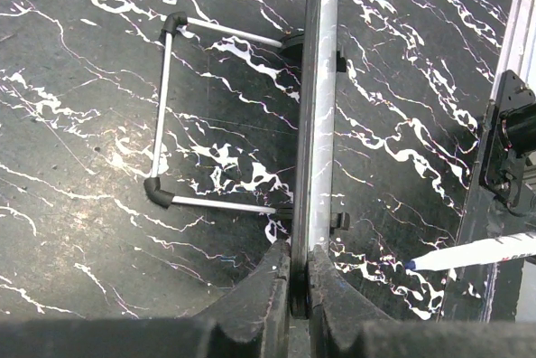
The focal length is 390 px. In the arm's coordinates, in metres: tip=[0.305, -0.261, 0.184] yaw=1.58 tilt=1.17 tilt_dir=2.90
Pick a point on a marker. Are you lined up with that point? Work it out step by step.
Marker: at (485, 251)
Going straight down, the gripper lands at: (187, 270)
Offset right in the picture ≈ 0.070 m
Offset up in the picture ≈ -0.001 m
Picture right, in the arm's axes = (cos(yaw), sin(yaw)) = (cos(1.58), sin(1.58)) = (-0.009, 1.000)
Picture up, in the arm's axes = (-sin(yaw), cos(yaw)) = (-1.000, -0.009)
Move = offset right * picture right + offset up * picture up = 0.070 * (-0.009, 1.000) + (-0.001) * (-1.000, -0.009) = (0.000, 0.070) m
Goal = tip + move = (0.305, -0.261) + (0.000, 0.070) = (0.305, -0.191) m
Distance to move = sqrt(0.000^2 + 0.070^2) = 0.070 m
Lined up (within 0.02 m)? 0.070 >= 0.02, so no
